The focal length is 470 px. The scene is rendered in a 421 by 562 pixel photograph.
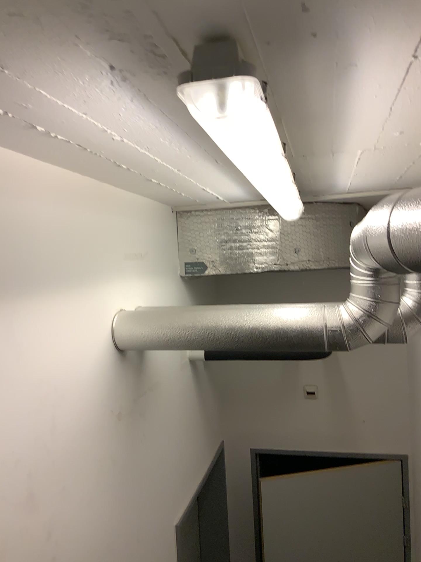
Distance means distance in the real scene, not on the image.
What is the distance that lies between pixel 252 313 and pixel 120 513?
83 centimetres

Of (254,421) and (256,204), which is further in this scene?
(254,421)

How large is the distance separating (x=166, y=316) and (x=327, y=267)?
1.64m

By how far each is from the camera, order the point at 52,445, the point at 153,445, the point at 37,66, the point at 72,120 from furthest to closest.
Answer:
1. the point at 153,445
2. the point at 52,445
3. the point at 72,120
4. the point at 37,66

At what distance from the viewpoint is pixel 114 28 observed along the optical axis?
57 cm

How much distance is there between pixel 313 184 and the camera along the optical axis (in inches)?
73.7

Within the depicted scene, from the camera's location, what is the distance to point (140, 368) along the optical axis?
1862mm

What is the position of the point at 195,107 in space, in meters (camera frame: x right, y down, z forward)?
(-0.02, -0.22, 0.62)

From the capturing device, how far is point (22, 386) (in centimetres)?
113

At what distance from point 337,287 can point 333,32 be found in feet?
8.42

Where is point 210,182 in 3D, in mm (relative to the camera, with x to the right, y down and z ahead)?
(3, -338, 1708)

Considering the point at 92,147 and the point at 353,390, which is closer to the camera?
the point at 92,147

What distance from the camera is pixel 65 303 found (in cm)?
135

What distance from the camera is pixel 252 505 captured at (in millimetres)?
3201

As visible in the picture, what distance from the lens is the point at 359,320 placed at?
1.42 m

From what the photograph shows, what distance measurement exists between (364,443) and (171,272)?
1.78 meters

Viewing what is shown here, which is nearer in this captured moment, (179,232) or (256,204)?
(256,204)

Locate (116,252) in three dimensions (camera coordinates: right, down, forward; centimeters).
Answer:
(-34, -8, 170)

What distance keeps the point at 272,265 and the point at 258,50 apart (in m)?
1.70

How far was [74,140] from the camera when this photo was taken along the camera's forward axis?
1070 millimetres

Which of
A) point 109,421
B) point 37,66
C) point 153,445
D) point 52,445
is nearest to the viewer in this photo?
point 37,66

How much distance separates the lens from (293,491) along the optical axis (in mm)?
2814

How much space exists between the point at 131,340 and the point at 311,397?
1844 millimetres
